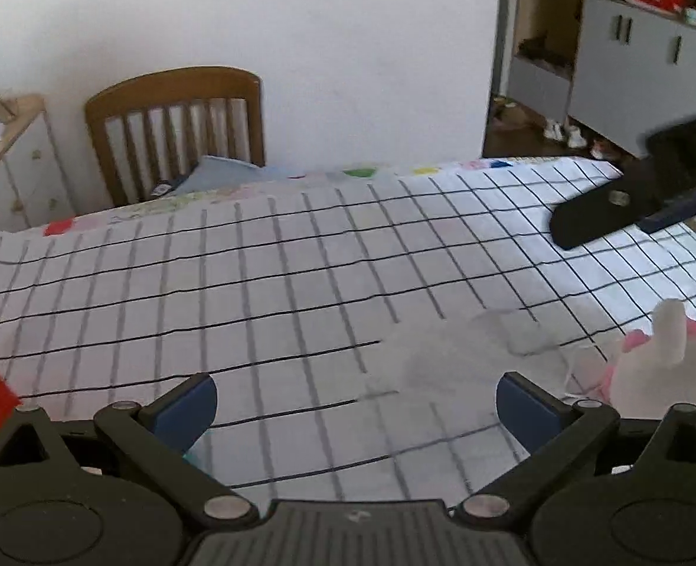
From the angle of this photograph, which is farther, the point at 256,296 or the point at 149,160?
the point at 149,160

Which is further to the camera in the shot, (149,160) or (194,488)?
(149,160)

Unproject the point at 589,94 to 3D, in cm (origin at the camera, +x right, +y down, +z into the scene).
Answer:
(138.5, -107.8, 209.8)

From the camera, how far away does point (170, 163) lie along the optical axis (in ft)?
3.350

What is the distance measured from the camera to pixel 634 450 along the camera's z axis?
7.2cm

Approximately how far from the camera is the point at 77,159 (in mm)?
983

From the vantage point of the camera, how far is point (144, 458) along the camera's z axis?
0.068 meters

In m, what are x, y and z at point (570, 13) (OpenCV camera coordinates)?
(1.413, -1.711, 2.168)

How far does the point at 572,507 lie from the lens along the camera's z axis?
0.180 ft

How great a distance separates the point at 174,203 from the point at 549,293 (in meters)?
0.414

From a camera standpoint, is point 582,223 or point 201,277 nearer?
point 582,223

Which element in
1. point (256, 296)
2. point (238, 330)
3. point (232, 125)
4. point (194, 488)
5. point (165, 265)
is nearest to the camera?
point (194, 488)

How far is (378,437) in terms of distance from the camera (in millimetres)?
272

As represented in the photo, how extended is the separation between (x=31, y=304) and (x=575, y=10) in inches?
119.22

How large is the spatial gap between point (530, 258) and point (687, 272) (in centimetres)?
20.0

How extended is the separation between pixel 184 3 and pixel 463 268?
0.925m

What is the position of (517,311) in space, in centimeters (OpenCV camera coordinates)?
(14.2, 2.4, 35.2)

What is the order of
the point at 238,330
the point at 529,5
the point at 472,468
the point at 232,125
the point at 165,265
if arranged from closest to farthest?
the point at 472,468 → the point at 238,330 → the point at 165,265 → the point at 232,125 → the point at 529,5

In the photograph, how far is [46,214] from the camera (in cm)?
84.7

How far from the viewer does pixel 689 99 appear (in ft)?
4.804

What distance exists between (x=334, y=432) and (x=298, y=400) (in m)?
0.036

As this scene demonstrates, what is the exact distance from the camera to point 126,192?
1.051 metres

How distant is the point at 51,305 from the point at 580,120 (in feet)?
8.907
